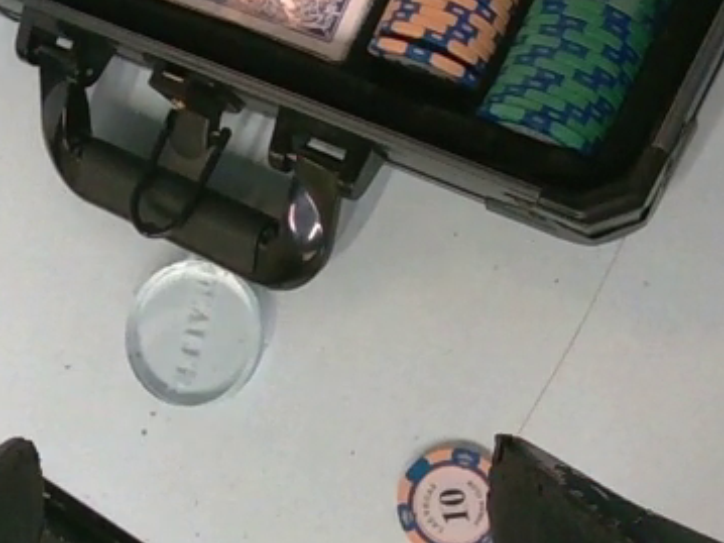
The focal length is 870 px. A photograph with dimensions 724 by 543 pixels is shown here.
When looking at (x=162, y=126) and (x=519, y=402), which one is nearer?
(x=519, y=402)

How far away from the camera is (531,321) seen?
1.004ft

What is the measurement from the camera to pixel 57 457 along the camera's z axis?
0.351m

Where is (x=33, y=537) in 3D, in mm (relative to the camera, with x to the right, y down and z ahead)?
(-54, 44, 135)

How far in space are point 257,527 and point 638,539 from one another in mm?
244

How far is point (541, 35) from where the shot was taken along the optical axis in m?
0.274

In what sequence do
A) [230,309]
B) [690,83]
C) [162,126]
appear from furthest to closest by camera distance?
[162,126]
[230,309]
[690,83]

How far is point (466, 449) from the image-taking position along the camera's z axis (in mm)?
305

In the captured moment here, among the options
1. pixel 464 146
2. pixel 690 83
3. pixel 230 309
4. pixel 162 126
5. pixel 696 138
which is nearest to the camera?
pixel 690 83

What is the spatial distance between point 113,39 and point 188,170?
2.12 inches

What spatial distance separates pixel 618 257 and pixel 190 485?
178 millimetres

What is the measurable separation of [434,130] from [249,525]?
0.525 ft

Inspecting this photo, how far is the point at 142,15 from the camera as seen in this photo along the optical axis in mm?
324

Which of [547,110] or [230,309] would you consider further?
[230,309]

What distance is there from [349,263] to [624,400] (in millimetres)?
107

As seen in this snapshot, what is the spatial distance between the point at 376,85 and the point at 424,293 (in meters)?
0.074

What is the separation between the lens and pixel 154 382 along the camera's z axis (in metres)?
0.337

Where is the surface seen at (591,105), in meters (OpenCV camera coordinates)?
(0.066, -0.048, 0.268)

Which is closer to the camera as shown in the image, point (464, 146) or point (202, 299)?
point (464, 146)

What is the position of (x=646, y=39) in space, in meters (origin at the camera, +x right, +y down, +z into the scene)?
(0.082, -0.067, 0.273)

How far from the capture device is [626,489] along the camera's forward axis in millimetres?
289

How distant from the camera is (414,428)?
12.25 inches

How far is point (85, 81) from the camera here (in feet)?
1.091
